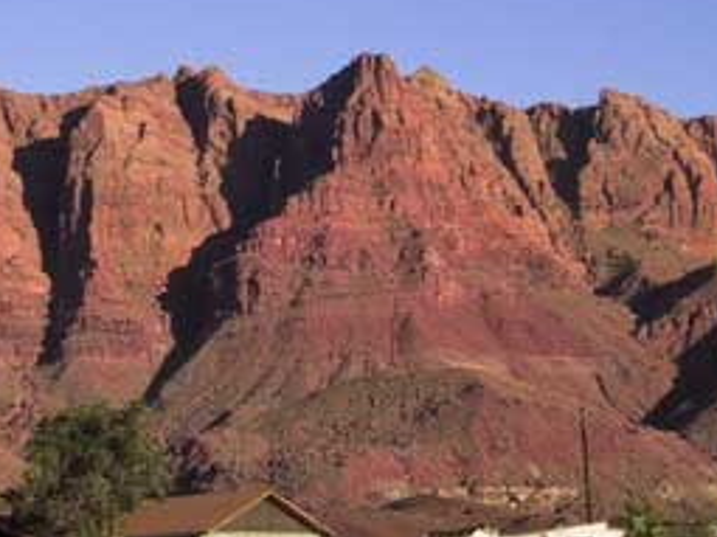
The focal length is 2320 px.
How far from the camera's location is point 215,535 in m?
77.7

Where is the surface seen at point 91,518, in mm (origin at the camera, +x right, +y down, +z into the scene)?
(-8659, 8104, 75407)

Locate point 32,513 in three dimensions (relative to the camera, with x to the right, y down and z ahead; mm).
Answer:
(-10729, 8043, 76471)

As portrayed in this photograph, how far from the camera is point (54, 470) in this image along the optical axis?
76.1 m

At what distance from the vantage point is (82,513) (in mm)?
75452

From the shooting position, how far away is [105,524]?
7574cm

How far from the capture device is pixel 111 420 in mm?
79134

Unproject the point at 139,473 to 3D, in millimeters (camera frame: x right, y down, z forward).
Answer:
(-7359, 6881, 78006)

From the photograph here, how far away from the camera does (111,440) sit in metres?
78.0

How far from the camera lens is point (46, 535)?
2991 inches

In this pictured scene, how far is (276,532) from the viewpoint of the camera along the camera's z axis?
8007cm

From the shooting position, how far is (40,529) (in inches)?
2997
